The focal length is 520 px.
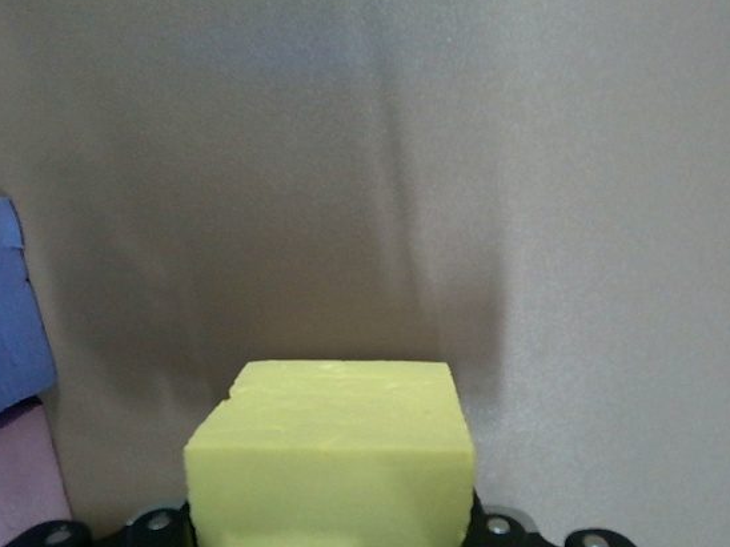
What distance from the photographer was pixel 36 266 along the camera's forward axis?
0.168 metres

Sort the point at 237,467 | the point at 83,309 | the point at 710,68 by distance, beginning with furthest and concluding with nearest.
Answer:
1. the point at 83,309
2. the point at 710,68
3. the point at 237,467

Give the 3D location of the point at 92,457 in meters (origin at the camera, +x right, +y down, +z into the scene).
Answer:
(-0.095, 0.064, 0.179)

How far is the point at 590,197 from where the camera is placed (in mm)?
155

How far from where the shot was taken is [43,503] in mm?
171

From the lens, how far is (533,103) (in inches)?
5.94

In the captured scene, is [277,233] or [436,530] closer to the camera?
[436,530]

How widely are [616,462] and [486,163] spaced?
0.109 meters

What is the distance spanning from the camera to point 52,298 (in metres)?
0.170

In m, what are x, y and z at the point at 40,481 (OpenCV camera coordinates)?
(-0.109, 0.070, 0.171)

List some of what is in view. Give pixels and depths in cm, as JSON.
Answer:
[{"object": "yellow cube", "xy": [329, 485], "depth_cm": 10.7}]

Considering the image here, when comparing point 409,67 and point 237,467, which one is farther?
point 409,67

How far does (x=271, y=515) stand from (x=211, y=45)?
0.129 m

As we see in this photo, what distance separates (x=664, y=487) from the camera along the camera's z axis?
0.555 ft

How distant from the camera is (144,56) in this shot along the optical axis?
0.509 ft

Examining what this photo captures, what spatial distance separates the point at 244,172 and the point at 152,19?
0.050 metres

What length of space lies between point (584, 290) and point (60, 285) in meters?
0.168

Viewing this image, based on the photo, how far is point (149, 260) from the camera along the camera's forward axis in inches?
6.52
